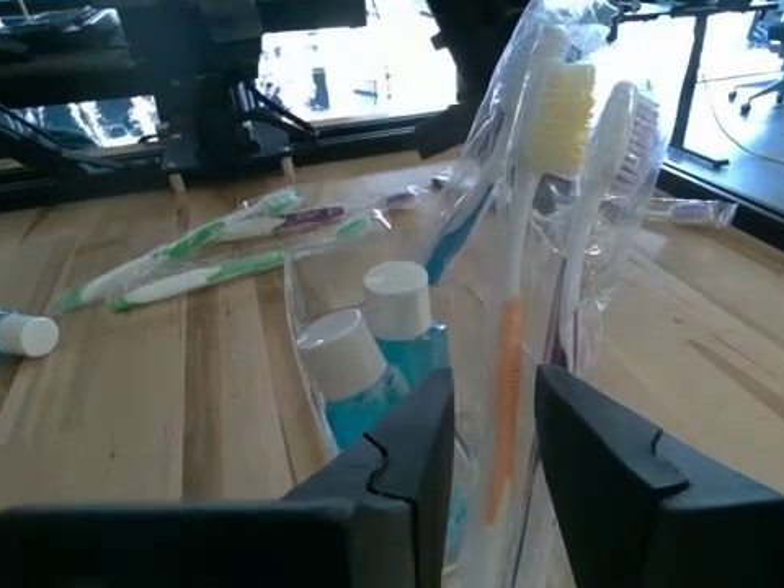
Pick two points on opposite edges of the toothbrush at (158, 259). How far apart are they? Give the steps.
Real size ≈ 18.8 cm
Endpoints: (58, 307), (295, 194)
Size in the image = sqrt((295 - 58)^2 + (307 - 194)^2) = 263 px
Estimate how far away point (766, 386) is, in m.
0.266
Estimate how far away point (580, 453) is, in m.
0.078
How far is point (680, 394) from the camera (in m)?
0.264
